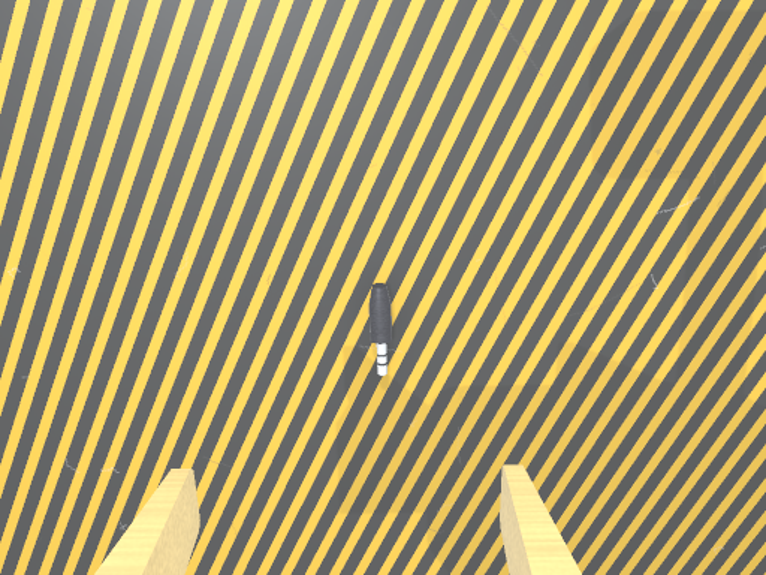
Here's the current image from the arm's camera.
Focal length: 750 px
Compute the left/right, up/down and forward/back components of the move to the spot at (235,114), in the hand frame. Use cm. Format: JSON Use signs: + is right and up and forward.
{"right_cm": -4.1, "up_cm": 5.8, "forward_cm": 11.7}
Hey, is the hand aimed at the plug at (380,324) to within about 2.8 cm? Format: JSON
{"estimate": true}
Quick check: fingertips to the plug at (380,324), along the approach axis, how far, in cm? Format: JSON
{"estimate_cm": 11.0}
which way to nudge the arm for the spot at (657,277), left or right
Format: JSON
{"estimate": "right"}
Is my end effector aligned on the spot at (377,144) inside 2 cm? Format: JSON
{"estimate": false}
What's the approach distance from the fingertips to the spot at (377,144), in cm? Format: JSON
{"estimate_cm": 11.8}
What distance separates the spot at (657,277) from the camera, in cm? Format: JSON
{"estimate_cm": 26.1}
